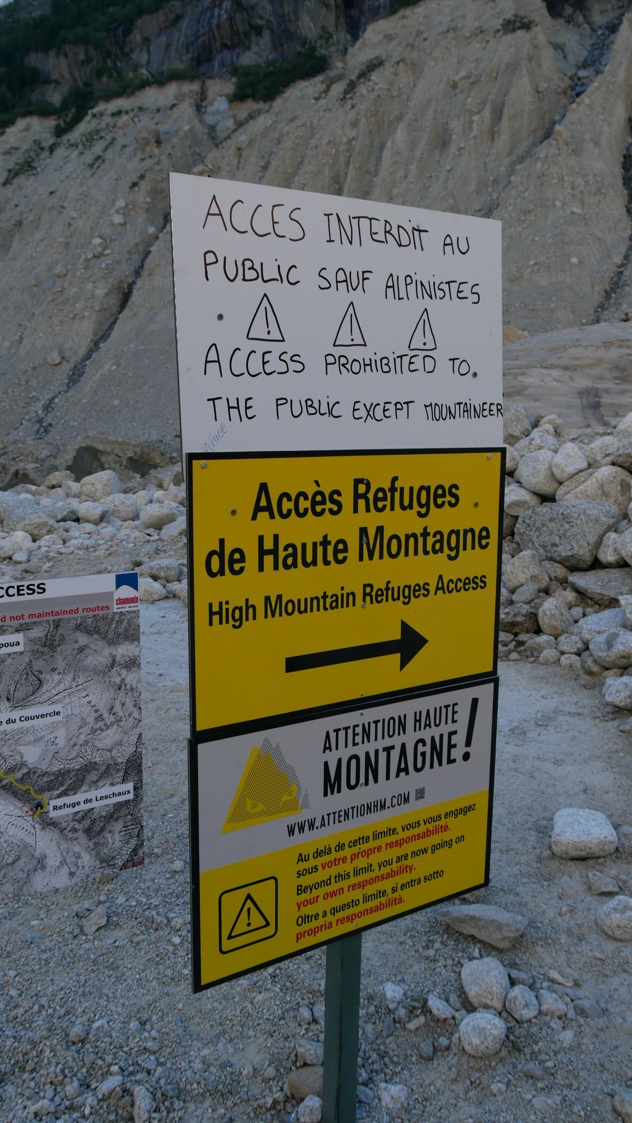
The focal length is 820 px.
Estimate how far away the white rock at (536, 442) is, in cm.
725.4
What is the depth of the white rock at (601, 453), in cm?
664.8
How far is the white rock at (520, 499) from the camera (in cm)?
662.9
